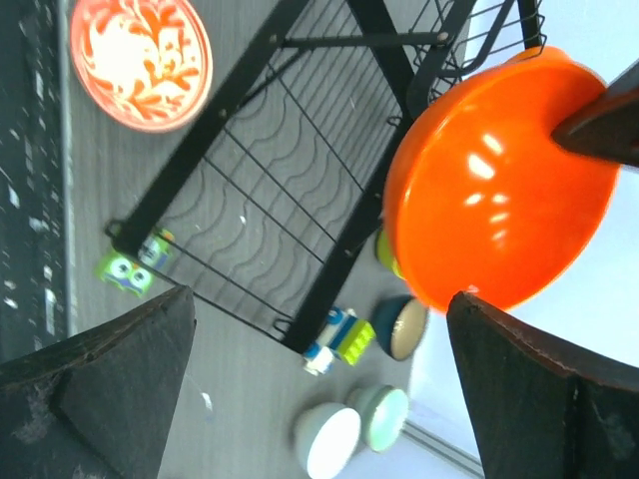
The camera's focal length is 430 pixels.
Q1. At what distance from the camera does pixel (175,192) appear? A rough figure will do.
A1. about 37 centimetres

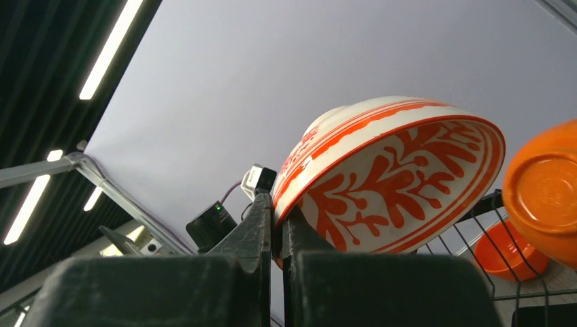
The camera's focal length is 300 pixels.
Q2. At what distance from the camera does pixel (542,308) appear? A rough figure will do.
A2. about 36 centimetres

